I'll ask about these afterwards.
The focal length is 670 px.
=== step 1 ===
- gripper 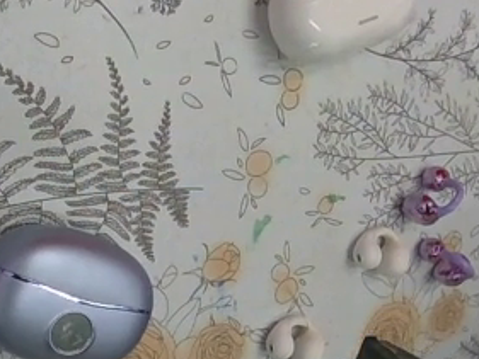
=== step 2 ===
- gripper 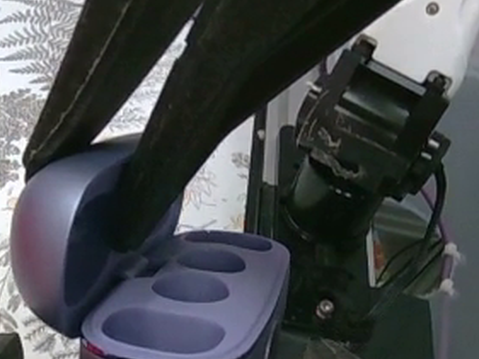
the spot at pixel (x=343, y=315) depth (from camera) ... 45.2cm
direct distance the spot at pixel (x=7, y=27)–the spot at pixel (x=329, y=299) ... 36.7cm
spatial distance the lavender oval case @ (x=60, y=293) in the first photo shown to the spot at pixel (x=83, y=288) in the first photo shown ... 0.8cm
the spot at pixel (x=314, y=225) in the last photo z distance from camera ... 48.2cm
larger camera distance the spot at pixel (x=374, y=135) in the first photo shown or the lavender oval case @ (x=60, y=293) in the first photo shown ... The spot at pixel (x=374, y=135) in the first photo shown
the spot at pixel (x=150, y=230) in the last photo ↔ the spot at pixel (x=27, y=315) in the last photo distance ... 31.2cm
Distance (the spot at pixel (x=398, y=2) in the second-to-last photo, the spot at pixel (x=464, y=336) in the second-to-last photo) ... 19.6cm
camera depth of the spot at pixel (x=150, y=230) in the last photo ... 11.7cm
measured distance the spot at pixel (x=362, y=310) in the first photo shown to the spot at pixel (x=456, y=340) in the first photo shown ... 8.0cm
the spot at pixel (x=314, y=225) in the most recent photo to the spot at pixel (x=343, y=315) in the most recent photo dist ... 6.8cm
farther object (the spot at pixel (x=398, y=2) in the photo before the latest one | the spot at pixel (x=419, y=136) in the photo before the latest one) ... The spot at pixel (x=419, y=136) in the photo before the latest one
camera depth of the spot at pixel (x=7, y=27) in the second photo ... 59.1cm
